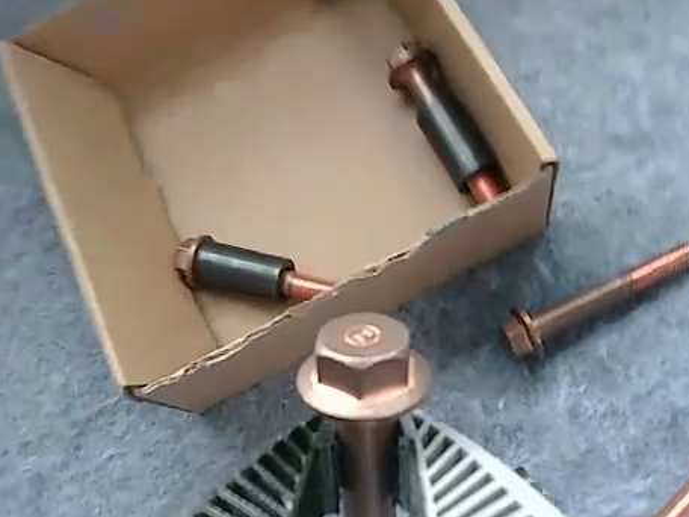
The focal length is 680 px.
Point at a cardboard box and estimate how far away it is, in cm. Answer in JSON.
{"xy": [198, 99], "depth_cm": 29.4}
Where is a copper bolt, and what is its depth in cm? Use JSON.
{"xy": [528, 331], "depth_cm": 23.1}
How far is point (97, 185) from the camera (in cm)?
25.2
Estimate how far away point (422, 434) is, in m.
0.117
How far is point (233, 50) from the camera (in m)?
0.298
